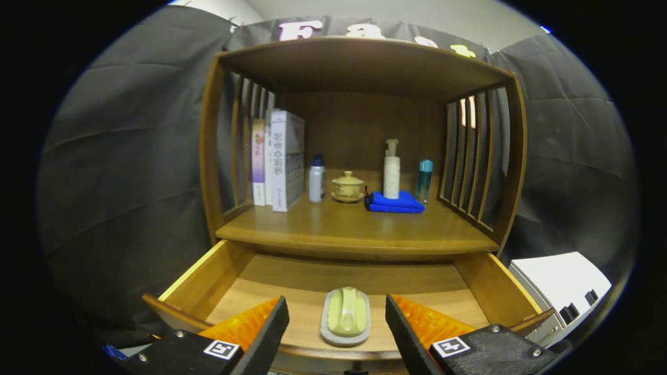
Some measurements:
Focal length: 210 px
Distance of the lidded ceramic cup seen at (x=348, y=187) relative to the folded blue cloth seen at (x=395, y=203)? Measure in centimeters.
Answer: Approx. 12.7 cm.
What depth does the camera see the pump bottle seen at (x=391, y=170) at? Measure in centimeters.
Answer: Approx. 54.6 cm.
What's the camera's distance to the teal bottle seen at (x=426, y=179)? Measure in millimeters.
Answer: Approx. 525 mm.
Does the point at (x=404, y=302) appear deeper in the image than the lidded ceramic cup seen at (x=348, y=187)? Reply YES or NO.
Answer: NO.
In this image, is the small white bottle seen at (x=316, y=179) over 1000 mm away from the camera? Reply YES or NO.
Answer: NO.
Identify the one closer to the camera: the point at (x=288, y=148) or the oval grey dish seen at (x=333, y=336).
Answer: The oval grey dish seen at (x=333, y=336).
